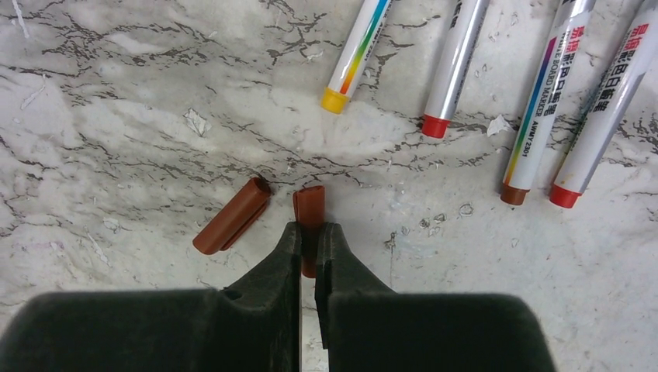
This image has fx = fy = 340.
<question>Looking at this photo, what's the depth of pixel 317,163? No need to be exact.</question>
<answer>That's 14 cm.</answer>
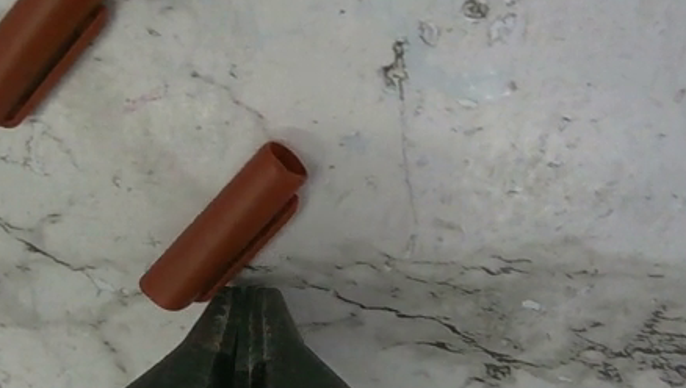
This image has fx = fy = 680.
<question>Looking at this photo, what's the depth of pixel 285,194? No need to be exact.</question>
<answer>That's 13 cm.</answer>
